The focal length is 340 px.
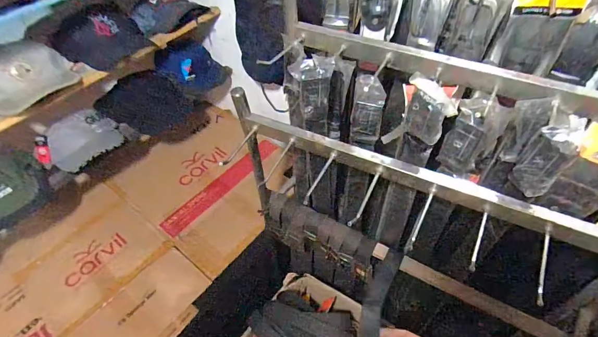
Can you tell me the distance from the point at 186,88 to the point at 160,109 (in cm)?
11.4

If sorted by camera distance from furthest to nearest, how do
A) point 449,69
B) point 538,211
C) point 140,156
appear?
point 140,156
point 449,69
point 538,211

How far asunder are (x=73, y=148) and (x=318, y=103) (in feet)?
2.346

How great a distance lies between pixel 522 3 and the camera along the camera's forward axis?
0.439m

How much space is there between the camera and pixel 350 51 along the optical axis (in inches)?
20.23

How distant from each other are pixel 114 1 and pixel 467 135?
2.907 feet

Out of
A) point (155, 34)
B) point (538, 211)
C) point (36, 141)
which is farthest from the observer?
point (155, 34)

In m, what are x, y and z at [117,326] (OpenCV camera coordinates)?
(-0.431, 0.374, 0.801)

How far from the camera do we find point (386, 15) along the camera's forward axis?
0.540 meters

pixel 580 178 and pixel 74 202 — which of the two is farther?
pixel 74 202

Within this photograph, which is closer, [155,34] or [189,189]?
[155,34]

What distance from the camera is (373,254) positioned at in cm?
69.0

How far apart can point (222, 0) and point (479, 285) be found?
0.943 m

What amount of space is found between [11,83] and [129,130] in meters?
0.402

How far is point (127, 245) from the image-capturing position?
0.947m

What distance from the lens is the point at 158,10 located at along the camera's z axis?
3.004 ft

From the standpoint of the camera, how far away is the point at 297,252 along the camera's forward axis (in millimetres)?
806

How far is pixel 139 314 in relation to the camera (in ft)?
2.697

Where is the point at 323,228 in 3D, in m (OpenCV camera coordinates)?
(0.054, 0.129, 0.732)

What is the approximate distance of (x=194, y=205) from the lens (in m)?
1.052

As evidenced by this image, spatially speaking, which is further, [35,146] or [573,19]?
[35,146]

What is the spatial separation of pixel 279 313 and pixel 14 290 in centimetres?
70.6

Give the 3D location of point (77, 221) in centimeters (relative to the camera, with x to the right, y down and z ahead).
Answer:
(-66.3, 15.9, 101.3)
